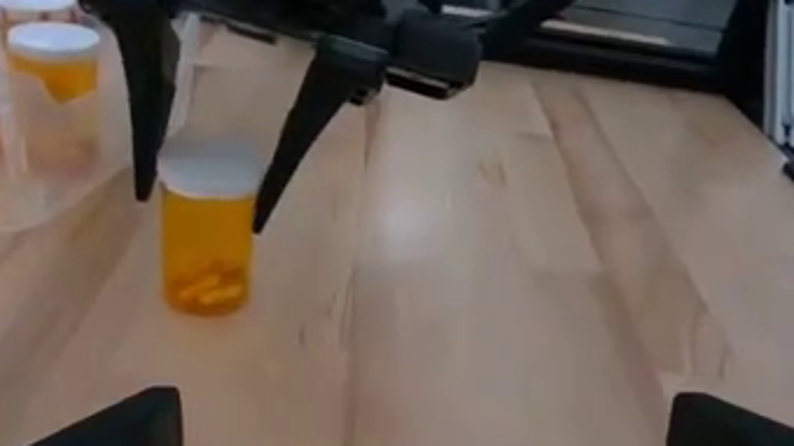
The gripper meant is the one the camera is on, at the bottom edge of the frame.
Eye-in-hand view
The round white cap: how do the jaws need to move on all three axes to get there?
left by 7.5 cm, up by 0.1 cm and forward by 20.9 cm

